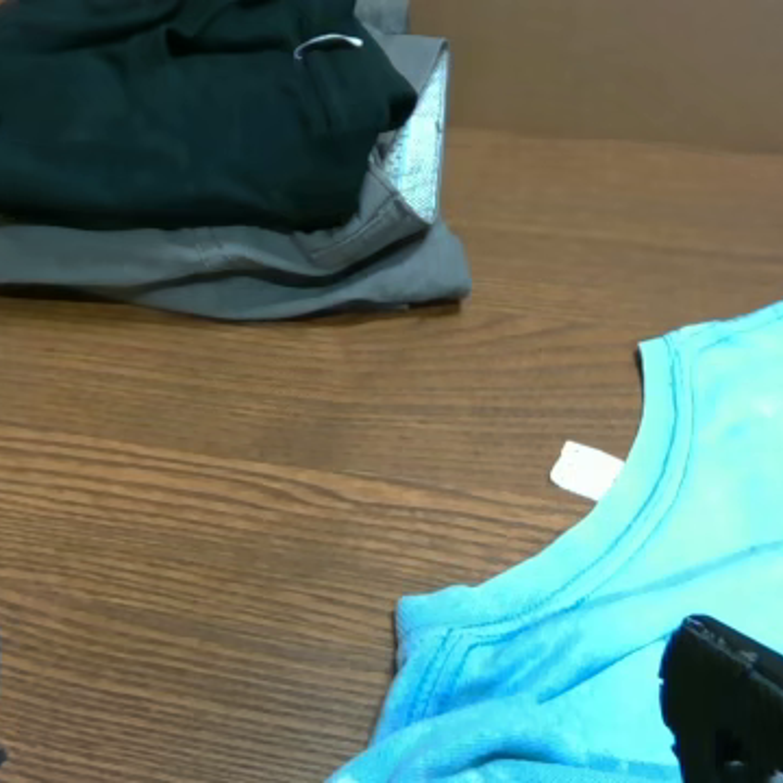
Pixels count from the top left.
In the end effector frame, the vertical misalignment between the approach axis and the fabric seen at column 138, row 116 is 4.4 centimetres up.
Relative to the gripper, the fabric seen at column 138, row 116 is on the left.
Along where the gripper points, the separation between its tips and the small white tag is 16.9 centimetres.
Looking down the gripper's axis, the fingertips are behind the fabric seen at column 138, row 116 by 27.6 centimetres.
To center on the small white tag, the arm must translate right.
